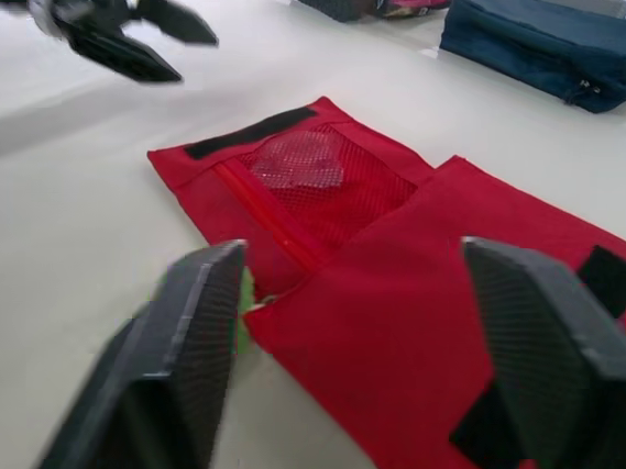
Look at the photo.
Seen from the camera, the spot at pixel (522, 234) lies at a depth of 25 centimeters.
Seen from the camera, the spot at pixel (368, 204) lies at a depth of 29 centimeters.
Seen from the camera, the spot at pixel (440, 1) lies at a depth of 58 centimeters.
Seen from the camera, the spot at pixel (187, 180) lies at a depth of 32 centimeters.
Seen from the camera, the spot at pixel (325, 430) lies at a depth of 19 centimeters.
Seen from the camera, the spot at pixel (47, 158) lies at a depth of 34 centimeters.
